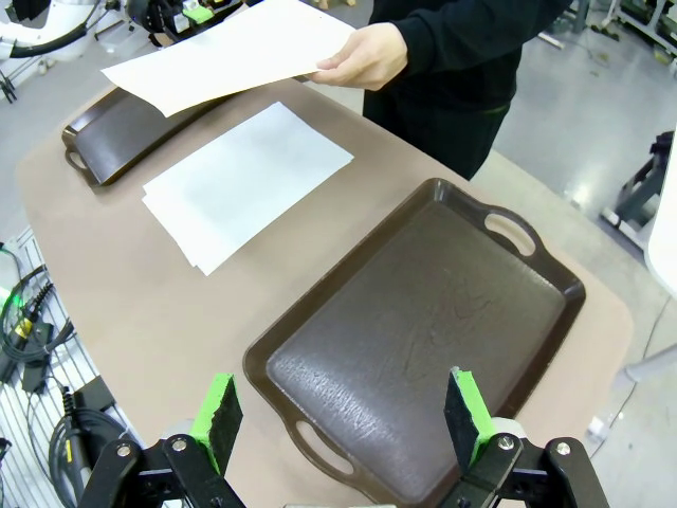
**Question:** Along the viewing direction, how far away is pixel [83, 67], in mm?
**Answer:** 2209 mm

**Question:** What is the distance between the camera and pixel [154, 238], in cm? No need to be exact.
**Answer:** 51 cm

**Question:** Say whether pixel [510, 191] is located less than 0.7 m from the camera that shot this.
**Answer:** No

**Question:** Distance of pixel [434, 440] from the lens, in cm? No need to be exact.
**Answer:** 37 cm

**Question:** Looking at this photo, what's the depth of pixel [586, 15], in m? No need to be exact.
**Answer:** 2.01 m

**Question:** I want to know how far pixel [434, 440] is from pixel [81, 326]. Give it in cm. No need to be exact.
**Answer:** 47 cm

